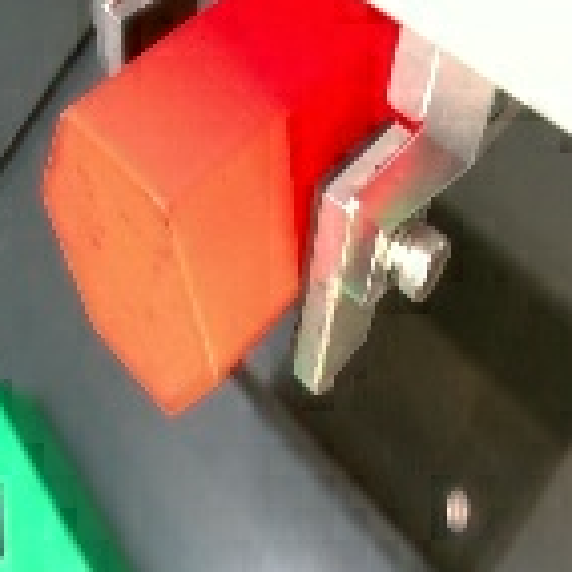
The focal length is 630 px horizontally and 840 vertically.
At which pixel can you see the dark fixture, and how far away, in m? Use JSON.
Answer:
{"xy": [481, 437], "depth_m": 0.296}

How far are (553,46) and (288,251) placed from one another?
6.2 cm

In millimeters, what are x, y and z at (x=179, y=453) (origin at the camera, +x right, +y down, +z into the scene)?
(-56, 66, 325)

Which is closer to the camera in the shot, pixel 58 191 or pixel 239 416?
pixel 58 191

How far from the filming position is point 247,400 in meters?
0.327

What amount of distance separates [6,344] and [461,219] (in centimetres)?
25.9

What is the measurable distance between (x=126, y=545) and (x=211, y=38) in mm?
240

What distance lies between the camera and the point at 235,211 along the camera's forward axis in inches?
4.48

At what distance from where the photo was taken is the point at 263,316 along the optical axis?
4.92 inches

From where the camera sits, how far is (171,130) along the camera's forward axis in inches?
4.48

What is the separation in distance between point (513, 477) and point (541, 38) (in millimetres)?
242

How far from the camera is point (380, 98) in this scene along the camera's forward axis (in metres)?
0.142

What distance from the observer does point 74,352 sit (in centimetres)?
35.1

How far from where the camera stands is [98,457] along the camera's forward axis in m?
0.332

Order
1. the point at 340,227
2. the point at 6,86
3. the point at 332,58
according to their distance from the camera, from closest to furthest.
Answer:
the point at 340,227 → the point at 332,58 → the point at 6,86

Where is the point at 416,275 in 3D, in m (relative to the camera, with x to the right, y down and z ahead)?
(0.022, -0.001, 0.113)

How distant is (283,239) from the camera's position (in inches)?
4.92

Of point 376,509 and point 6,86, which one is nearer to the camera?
point 376,509
